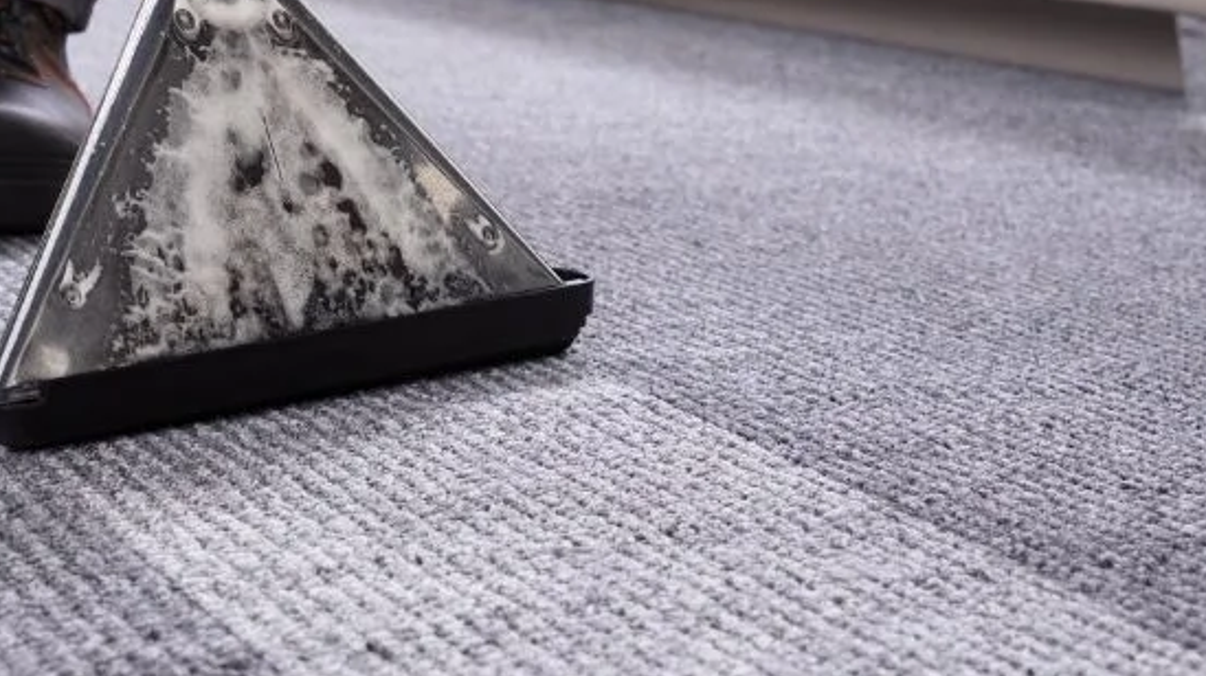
Prompt: Estimate the camera's range to the triangular vacuum nozzle. Answer in metres.
Response: Approx. 1.35 metres.

